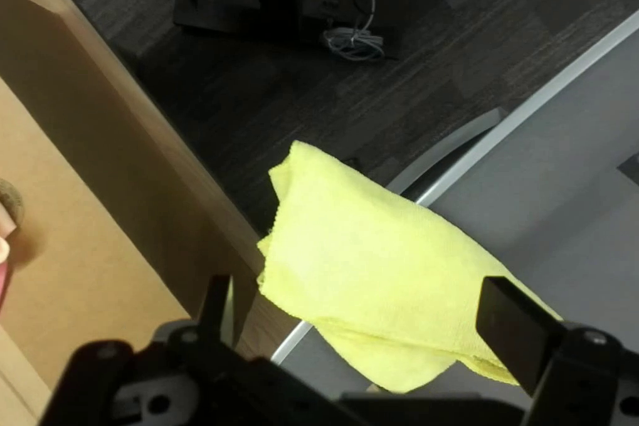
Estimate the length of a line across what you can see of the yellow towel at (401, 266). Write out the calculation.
Actual size ≈ 10.6 cm
Opposite edges: (341, 356), (437, 214)
Size in the image = √((437 − 341)² + (356 − 214)²) = 171 px
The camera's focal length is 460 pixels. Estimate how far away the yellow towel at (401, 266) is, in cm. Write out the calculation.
Depth = focal length × actual size / size in the image = 460 × 10.6 / 171 = 28.5 cm
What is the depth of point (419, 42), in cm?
128.9
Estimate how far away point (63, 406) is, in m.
0.090
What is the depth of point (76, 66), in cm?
55.6
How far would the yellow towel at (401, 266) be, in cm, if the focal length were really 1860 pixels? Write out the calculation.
Depth = focal length × actual size / size in the image = 1860 × 10.6 / 171 = 115.3 cm
